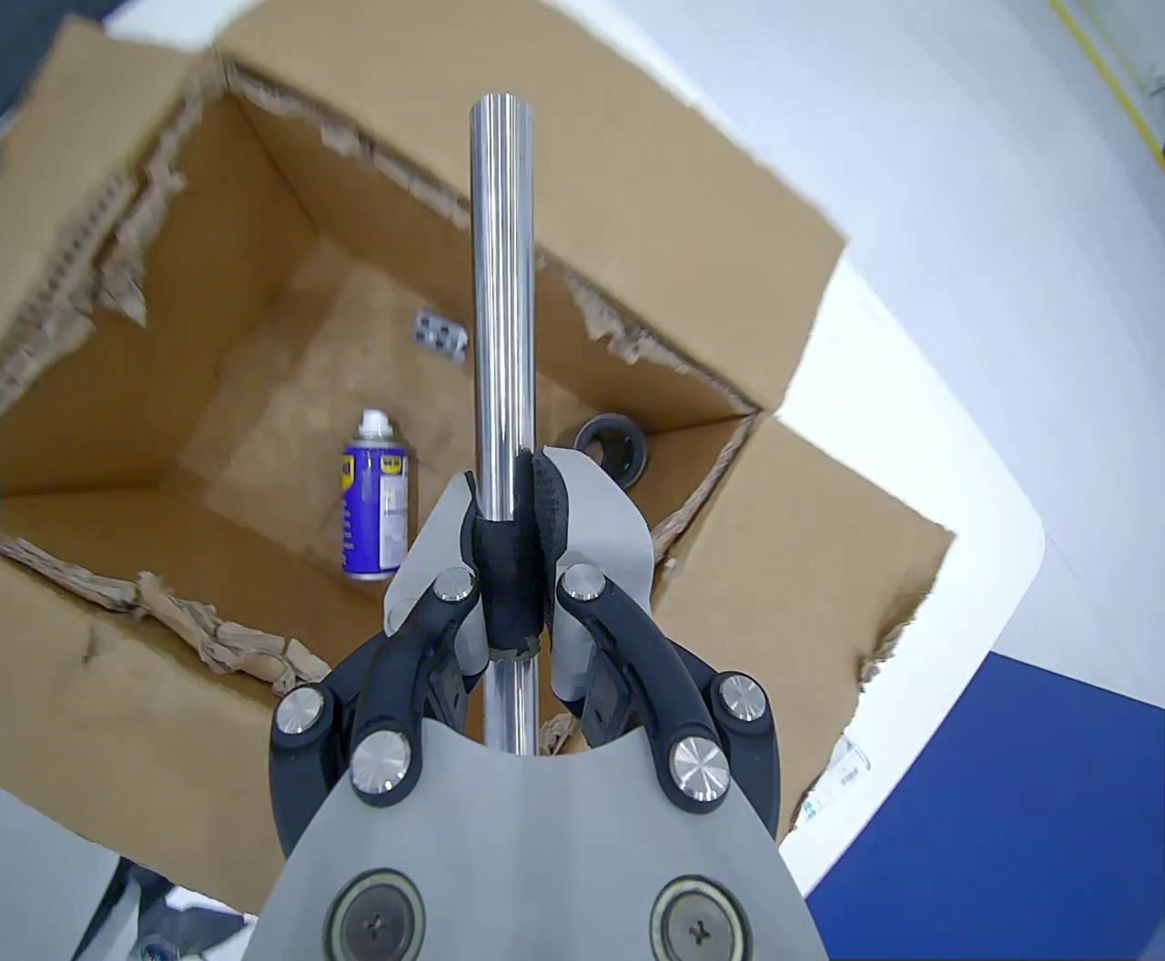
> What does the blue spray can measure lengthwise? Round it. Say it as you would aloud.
Twelve centimetres
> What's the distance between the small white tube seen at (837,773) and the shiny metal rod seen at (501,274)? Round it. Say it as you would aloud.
Forty-nine centimetres
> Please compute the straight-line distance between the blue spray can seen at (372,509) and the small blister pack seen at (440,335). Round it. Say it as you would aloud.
Fourteen centimetres
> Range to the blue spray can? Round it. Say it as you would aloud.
Thirty centimetres
